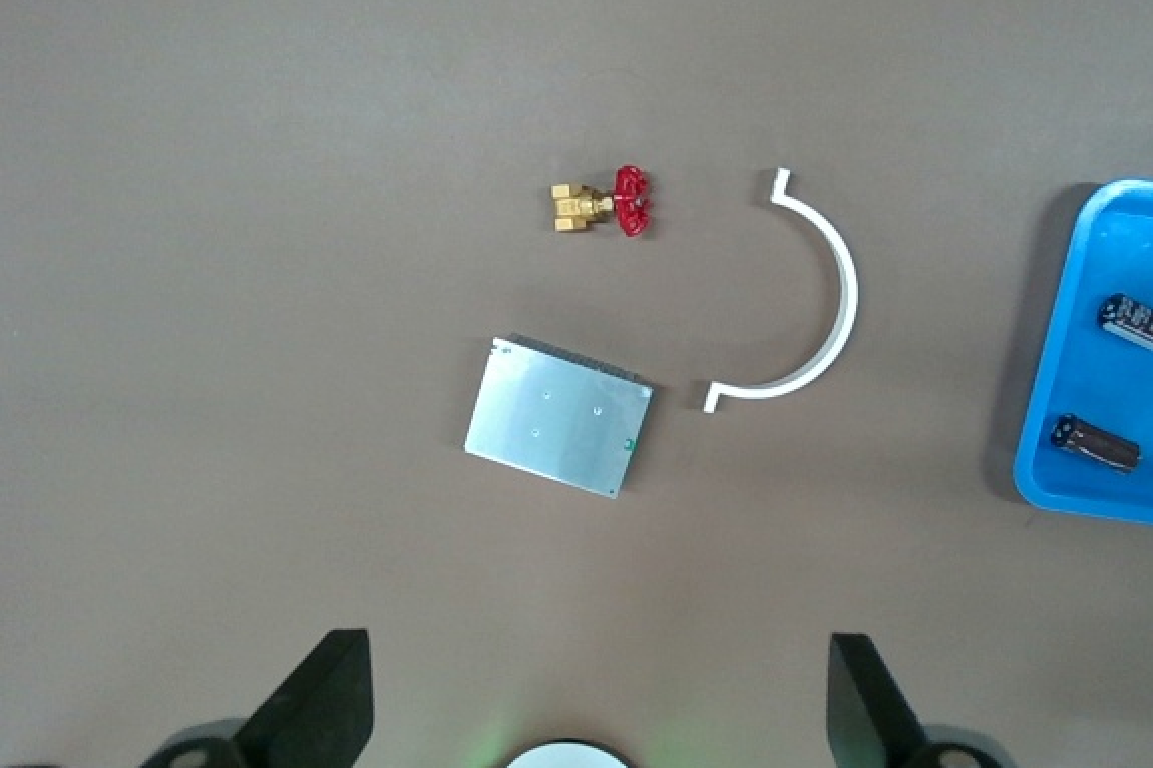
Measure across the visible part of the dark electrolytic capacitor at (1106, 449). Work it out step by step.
True span ≈ 7.1 cm
Opposite edges: (1056, 427), (1138, 464)
Span in pixels = √((1138 − 1056)² + (464 − 427)²) = 90 px
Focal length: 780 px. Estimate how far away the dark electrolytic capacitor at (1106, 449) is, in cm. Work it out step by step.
Depth = focal length × true span ÷ span in pixels = 780 × 7.1 ÷ 90 = 61.5 cm
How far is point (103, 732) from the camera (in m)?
0.746
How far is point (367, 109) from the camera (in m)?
0.607
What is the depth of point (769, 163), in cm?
60.4
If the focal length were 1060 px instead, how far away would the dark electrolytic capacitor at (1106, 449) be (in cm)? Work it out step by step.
Depth = focal length × true span ÷ span in pixels = 1060 × 7.1 ÷ 90 = 83.6 cm
